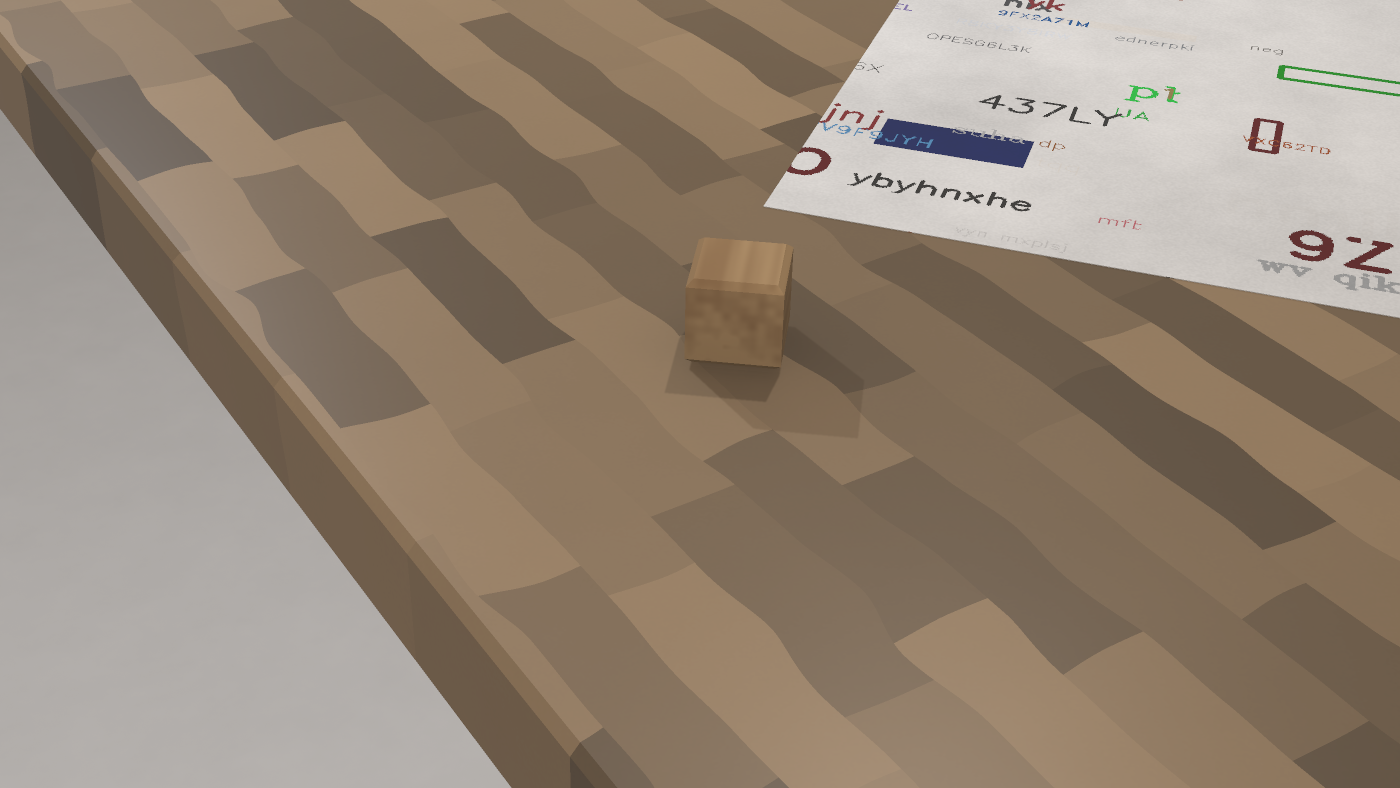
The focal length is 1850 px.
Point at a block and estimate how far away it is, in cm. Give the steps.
Location: (738, 302)
Edge pixels: (732, 364), (742, 240)
Apparent size = sqrt((742 - 732)**2 + (364 - 240)**2) = 124 px
Real size ~ 2.6 cm
Depth = focal length * real size / apparent size = 1850 * 2.6 / 124 = 38.8 cm
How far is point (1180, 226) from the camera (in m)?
0.436
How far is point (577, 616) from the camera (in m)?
0.317
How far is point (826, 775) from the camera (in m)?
0.287
